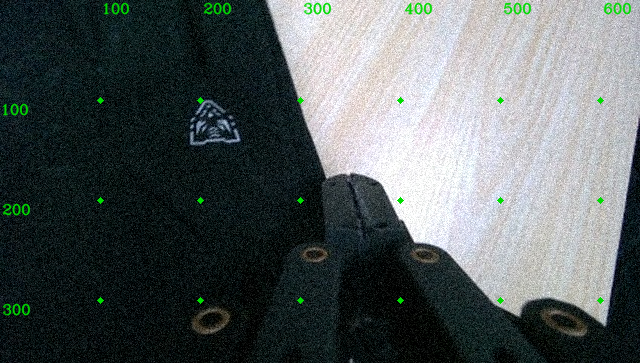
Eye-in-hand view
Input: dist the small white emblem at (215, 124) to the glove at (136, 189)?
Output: ~29 mm
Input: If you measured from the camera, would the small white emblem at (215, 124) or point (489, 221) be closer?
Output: the small white emblem at (215, 124)
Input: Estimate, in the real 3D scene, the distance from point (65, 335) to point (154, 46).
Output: ~86 mm
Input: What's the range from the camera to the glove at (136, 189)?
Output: ~92 mm
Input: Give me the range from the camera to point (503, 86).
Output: ~158 mm
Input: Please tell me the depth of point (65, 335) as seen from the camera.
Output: ~80 mm
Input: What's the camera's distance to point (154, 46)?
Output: ~106 mm
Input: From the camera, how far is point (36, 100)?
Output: ~92 mm
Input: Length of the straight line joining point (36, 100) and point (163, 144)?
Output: ~36 mm
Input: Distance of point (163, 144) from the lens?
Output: ~97 mm
